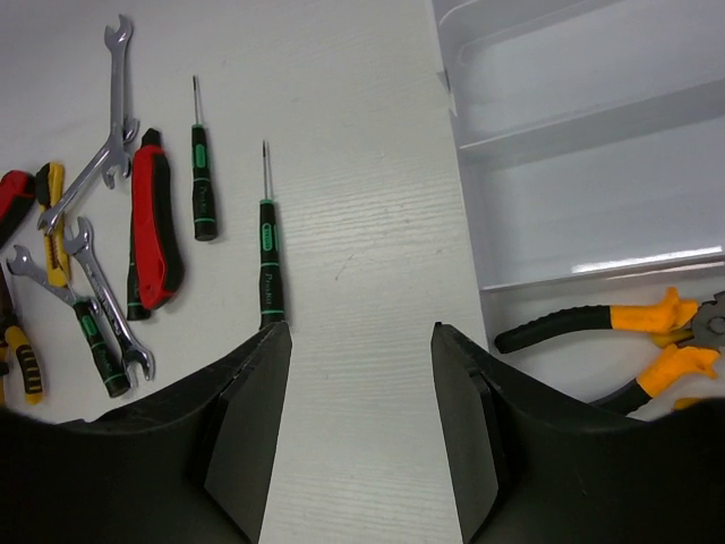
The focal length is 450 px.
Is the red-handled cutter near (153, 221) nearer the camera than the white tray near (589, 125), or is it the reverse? white tray
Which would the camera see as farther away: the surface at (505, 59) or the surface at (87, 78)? surface at (87, 78)
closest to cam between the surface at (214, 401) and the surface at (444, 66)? surface at (214, 401)
